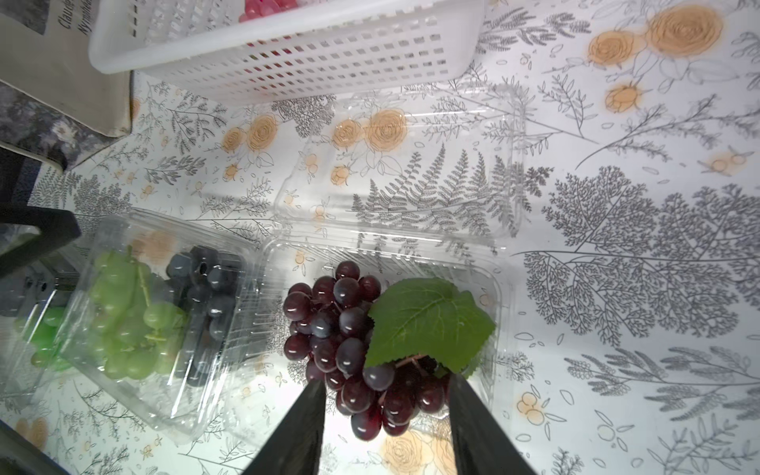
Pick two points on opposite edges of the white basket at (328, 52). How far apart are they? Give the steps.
Real span ~ 31.3 cm
Edge pixels: (88, 52), (474, 52)
Apparent span = 474 - 88 = 386 px
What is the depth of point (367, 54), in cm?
19.2
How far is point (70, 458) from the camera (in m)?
0.293
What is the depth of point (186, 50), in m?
0.181
